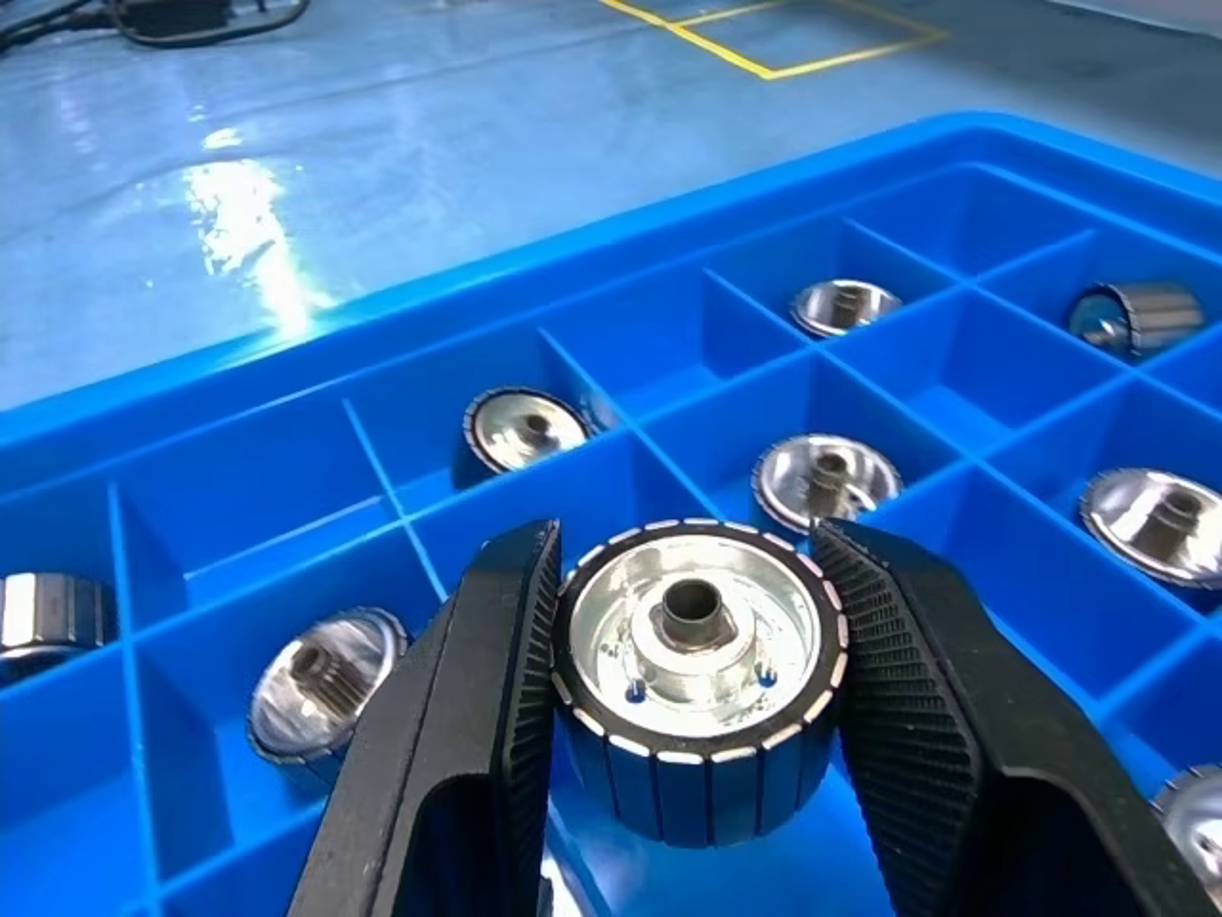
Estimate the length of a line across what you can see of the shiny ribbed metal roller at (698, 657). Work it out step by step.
Actual size ≈ 3.7 cm
Edge pixels: (665, 840), (723, 523)
Size in the image = sqrt((723 - 665)^2 + (840 - 523)^2) = 322 px
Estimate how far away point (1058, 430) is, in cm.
17.6
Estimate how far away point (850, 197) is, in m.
0.236
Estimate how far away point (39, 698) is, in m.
0.137
